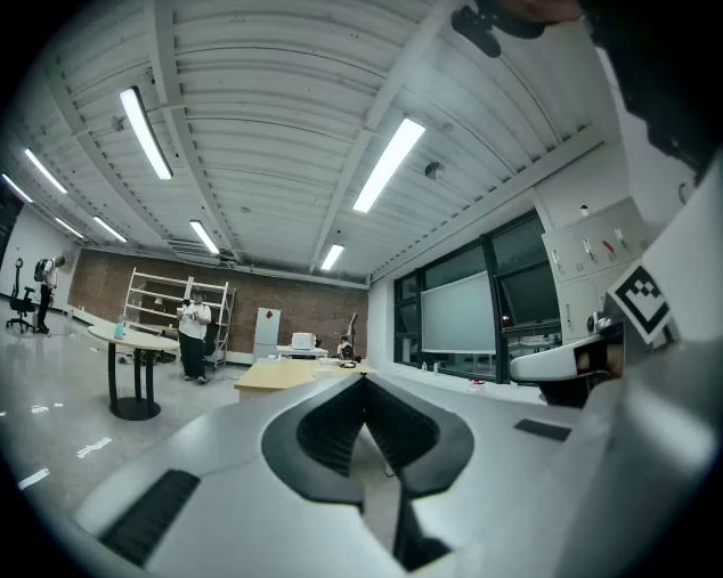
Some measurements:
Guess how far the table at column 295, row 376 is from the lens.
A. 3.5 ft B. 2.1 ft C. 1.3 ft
A. 3.5 ft
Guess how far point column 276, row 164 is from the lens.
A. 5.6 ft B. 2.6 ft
A. 5.6 ft
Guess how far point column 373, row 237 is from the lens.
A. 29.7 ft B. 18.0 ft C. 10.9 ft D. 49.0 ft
C. 10.9 ft
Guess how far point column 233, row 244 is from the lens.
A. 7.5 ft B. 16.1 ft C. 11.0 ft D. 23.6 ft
C. 11.0 ft
